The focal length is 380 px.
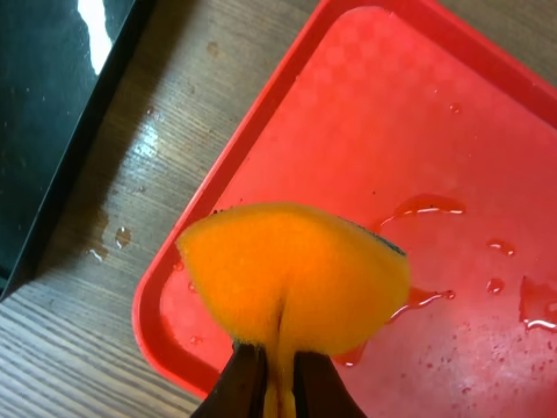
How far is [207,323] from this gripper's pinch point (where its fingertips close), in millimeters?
169

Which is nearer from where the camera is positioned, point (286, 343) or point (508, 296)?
point (286, 343)

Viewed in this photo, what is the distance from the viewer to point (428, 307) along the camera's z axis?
26.5cm

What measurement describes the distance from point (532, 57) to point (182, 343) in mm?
323

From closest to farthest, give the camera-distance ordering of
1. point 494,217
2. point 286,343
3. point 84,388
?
1. point 286,343
2. point 84,388
3. point 494,217

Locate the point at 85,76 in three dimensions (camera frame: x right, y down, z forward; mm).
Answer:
(-125, -86, 244)

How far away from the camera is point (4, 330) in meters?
0.24

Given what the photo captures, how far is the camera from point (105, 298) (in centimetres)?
24.8

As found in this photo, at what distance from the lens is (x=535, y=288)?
27.1cm

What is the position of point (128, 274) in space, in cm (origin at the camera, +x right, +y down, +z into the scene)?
(-9.9, 4.3, 24.9)

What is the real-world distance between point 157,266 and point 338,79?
172 millimetres

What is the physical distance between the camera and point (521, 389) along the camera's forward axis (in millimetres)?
271

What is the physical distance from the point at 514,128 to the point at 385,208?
0.370ft

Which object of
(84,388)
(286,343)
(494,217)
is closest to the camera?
(286,343)

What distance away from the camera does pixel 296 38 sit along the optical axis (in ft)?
0.79

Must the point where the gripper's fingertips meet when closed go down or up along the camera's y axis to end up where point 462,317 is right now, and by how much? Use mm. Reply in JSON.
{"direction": "down", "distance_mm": 44}

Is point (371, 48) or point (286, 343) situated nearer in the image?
point (286, 343)

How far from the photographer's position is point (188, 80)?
0.25 metres

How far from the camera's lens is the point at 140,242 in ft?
0.82

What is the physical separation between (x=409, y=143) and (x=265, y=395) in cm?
22.6

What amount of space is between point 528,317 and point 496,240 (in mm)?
62

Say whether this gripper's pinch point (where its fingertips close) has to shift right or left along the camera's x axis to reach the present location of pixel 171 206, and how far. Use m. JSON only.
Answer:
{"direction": "left", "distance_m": 0.071}

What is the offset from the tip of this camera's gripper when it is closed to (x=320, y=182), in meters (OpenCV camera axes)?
(0.029, -0.052, 0.162)

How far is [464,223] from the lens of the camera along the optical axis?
26.7 centimetres

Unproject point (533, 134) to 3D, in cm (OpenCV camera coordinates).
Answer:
(18.6, -5.5, 27.0)

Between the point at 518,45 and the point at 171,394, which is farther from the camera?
the point at 518,45

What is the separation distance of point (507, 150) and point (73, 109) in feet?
0.98
